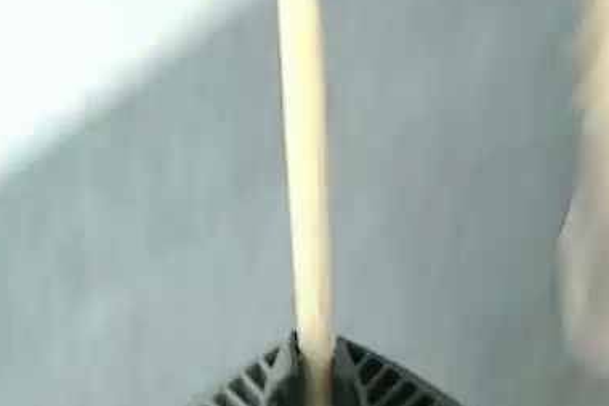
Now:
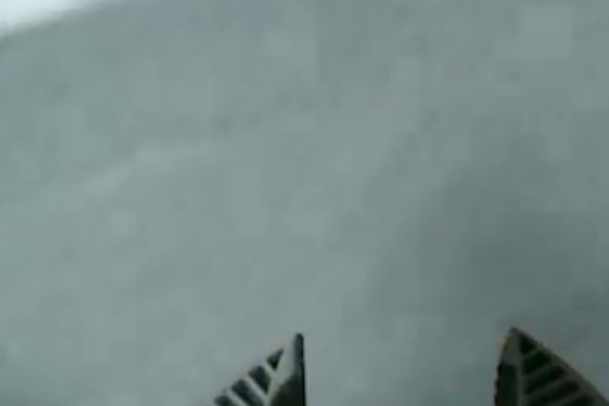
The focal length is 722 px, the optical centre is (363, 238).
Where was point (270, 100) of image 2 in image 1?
[198, 207]
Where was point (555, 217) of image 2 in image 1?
[465, 256]
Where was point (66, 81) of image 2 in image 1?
[16, 231]
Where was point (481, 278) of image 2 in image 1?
[414, 326]
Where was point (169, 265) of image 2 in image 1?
[145, 380]
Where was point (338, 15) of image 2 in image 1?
[241, 113]
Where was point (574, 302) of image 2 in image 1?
[497, 329]
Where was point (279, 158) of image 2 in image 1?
[219, 258]
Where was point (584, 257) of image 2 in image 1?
[497, 287]
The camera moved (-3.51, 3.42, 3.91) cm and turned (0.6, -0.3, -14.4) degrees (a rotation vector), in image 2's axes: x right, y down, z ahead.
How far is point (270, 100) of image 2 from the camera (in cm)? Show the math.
In image 1: (198, 207)
Lens distortion: small
Without the rotation = (198, 207) rotated by (-0.6, 0.3, 14.4) degrees = (214, 175)
Disparity in y = 175 − 100 = 75 px
Pixels from centre = 175 − 238 = -63 px
Depth = (focal length × move down − pixels from centre × move ahead) ÷ disparity = (722 × 3.42 − (-63) × 3.91) ÷ 75 = (2469.24 − (-246.33)) ÷ 75 = 2715.57 ÷ 75 = 36.2 cm
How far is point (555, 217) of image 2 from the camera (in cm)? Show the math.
In image 1: (465, 256)
Lens distortion: small
Without the rotation = (465, 256) rotated by (-0.6, 0.3, 14.4) degrees = (460, 289)
Disparity in x = 460 − 555 = -95 px
Pixels from centre = 460 − 363 = 97 px
Depth = (focal length × move right − pixels from centre × move ahead) ÷ disparity = (722 × (-3.51) − 97 × 3.91) ÷ (-95) = (-2534.22 − 379.27) ÷ (-95) = -2913.49 ÷ (-95) = 30.7 cm
